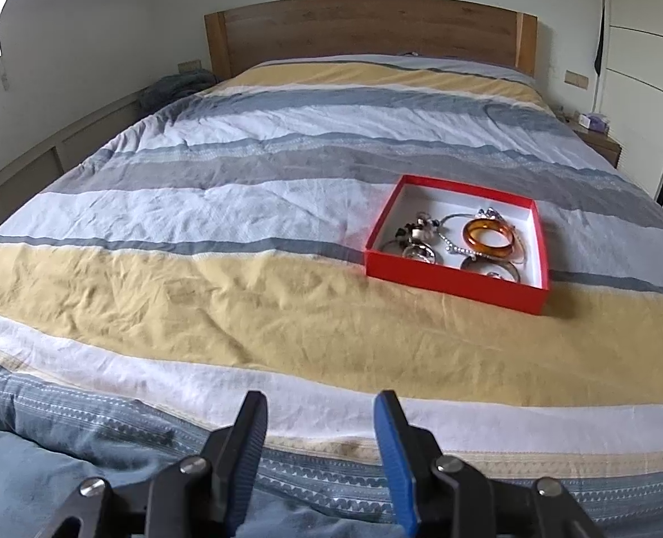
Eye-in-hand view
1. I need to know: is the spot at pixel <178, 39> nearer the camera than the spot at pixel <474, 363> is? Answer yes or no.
No
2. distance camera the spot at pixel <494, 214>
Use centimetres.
46cm
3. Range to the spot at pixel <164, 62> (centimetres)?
180cm
